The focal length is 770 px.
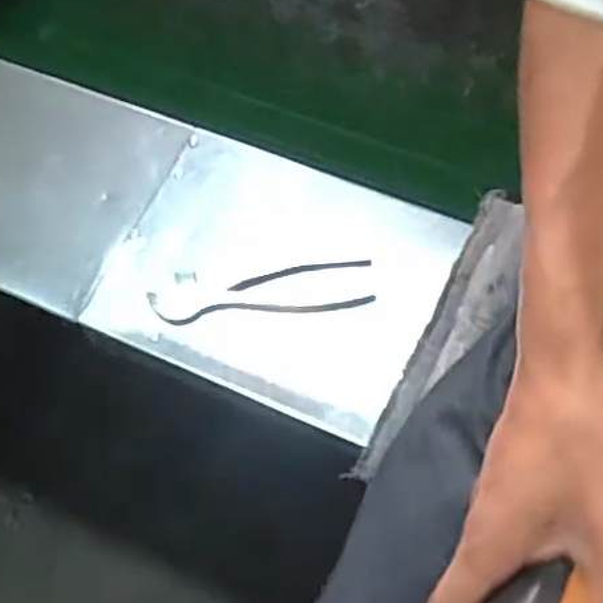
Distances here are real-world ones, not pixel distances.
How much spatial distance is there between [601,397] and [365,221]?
0.382 metres

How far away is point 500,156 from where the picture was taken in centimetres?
70.1

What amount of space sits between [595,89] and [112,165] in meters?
0.511

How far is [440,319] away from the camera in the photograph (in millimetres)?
623

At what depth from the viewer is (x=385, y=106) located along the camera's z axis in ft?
2.542

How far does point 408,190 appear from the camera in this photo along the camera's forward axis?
700 mm

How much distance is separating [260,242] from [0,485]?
84.9cm

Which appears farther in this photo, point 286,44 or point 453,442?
point 286,44

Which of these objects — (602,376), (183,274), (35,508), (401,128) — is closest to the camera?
(602,376)

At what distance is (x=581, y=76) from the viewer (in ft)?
1.124

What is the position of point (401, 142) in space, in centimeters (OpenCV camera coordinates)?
(10.0, -15.7, 75.3)

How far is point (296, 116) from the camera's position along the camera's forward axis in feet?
2.563

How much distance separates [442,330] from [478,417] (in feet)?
0.563

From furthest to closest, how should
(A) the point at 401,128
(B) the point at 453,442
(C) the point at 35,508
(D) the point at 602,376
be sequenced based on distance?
(C) the point at 35,508
(A) the point at 401,128
(B) the point at 453,442
(D) the point at 602,376

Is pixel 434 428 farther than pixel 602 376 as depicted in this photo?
Yes

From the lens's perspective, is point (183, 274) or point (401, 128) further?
point (401, 128)

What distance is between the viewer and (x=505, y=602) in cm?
32.9

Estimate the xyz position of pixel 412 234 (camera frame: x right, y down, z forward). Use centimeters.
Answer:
(9.9, -6.0, 67.9)

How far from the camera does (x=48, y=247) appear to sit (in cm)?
70.8

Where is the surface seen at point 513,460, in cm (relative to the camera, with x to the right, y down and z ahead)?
(9.2, 6.8, 33.3)

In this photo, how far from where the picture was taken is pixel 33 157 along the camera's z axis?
0.762 m

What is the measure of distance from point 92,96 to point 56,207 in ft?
0.416

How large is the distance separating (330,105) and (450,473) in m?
0.447
